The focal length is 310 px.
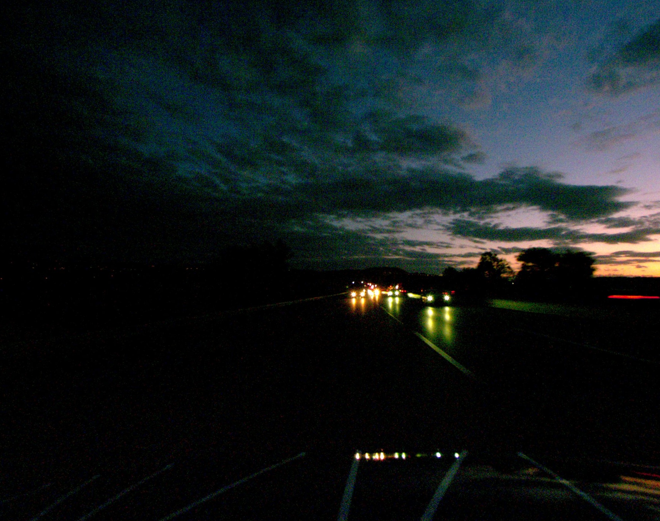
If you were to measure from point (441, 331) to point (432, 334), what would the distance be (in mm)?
861

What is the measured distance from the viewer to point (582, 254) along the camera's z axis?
43603 mm

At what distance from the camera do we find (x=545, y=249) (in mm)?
53623

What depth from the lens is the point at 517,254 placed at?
5738 centimetres

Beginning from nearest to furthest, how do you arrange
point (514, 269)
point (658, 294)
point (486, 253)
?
point (658, 294)
point (514, 269)
point (486, 253)

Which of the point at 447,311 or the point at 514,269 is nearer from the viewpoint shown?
the point at 447,311

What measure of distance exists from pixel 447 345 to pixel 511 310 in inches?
526

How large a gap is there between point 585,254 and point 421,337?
48239 mm

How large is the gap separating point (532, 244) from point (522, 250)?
6.10ft

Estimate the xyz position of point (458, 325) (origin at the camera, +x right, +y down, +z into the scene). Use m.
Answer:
(5.60, 2.82, 12.86)

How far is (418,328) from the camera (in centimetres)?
1226

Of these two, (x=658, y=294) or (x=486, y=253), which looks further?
(x=486, y=253)

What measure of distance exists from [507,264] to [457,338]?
2777 inches

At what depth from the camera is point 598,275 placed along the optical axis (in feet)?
141

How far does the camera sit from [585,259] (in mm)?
42750

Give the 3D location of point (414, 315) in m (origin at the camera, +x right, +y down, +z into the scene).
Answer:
(5.20, 3.36, 18.38)

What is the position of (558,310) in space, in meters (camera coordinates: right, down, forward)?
(11.52, 2.50, 14.53)

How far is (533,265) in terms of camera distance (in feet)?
179

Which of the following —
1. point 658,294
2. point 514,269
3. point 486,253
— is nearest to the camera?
point 658,294

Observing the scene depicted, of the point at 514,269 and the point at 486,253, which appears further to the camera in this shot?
the point at 486,253

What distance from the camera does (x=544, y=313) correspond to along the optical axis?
15.6 metres

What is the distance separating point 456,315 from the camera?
1744 centimetres

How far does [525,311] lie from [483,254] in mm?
65206
